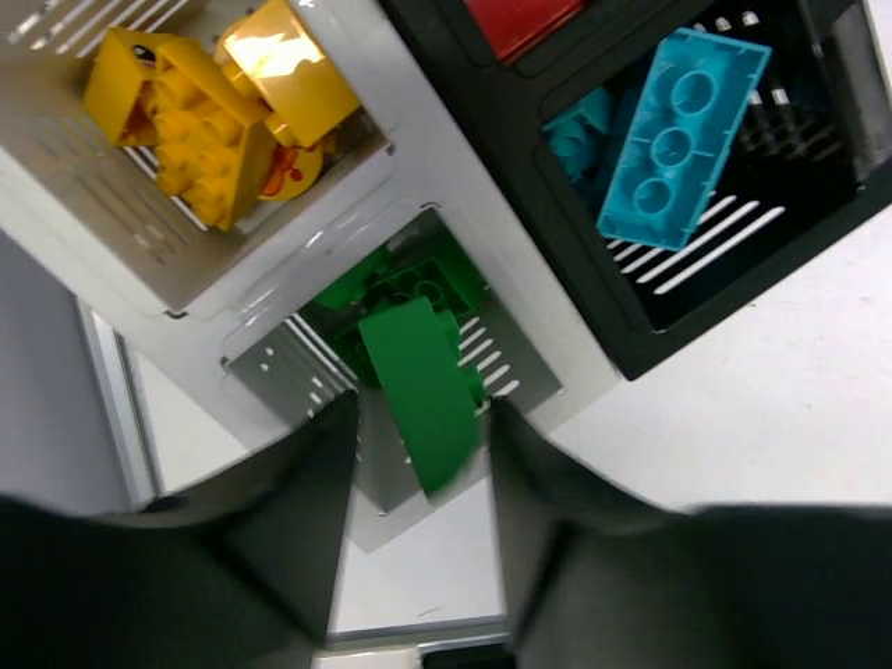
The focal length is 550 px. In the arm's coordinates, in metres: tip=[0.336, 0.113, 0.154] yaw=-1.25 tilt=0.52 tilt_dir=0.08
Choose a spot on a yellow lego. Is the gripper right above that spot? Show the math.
Yellow lego: at (280, 66)
Going straight down, the gripper lands at: (422, 402)
Error right in the image ≈ -0.033 m
Error up in the image ≈ 0.084 m
Image right, in the arm's axes = (cos(yaw), sin(yaw)) = (cos(-1.25), sin(-1.25)) = (0.315, -0.949)
Image up, in the arm's axes = (-sin(yaw), cos(yaw)) = (0.949, 0.315)
Move = error right * image right + error up * image up = -0.033 * (0.315, -0.949) + 0.084 * (0.949, 0.315) = (0.069, 0.058) m
Goal = tip + move = (0.336, 0.113) + (0.069, 0.058) = (0.405, 0.171) m
Distance to move = sqrt(0.069^2 + 0.058^2) = 0.090 m
Lined up (within 0.02 m)? 0.090 >= 0.02, so no
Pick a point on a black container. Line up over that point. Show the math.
Black container: at (806, 174)
Going straight down, the gripper lands at: (422, 402)
Error right in the image ≈ 0.131 m
Error up in the image ≈ 0.057 m
Image right, in the arm's axes = (cos(yaw), sin(yaw)) = (cos(-1.25), sin(-1.25)) = (0.315, -0.949)
Image up, in the arm's axes = (-sin(yaw), cos(yaw)) = (0.949, 0.315)
Move = error right * image right + error up * image up = 0.131 * (0.315, -0.949) + 0.057 * (0.949, 0.315) = (0.095, -0.106) m
Goal = tip + move = (0.336, 0.113) + (0.095, -0.106) = (0.431, 0.007) m
Distance to move = sqrt(0.095^2 + (-0.106)^2) = 0.142 m
Lined up before moving (within 0.02 m)? 0.142 >= 0.02, so no
